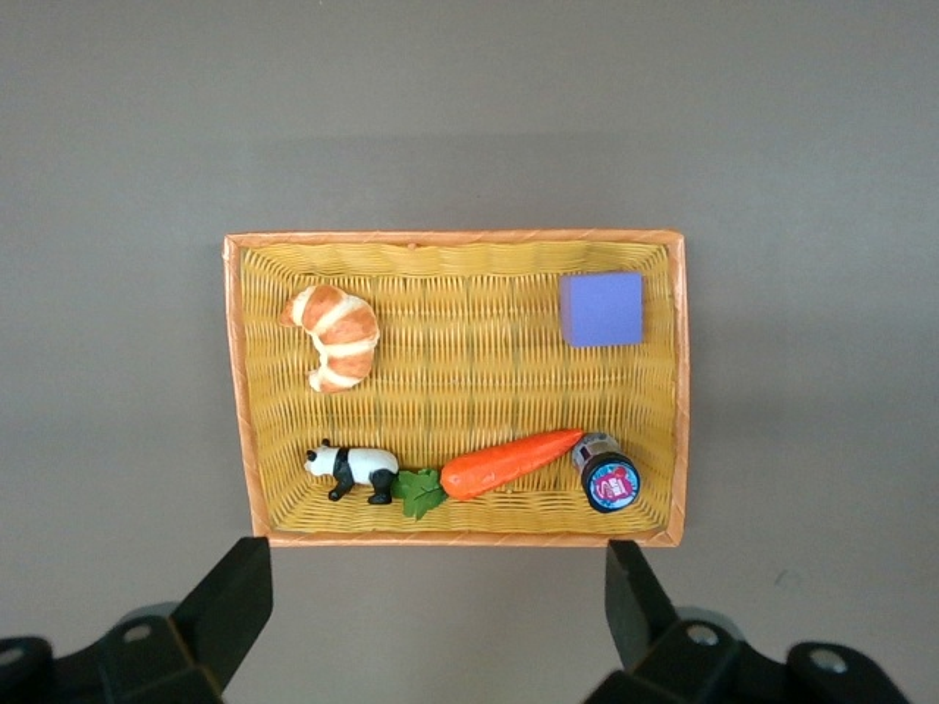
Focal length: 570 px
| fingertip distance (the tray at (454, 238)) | 36.0 centimeters. |
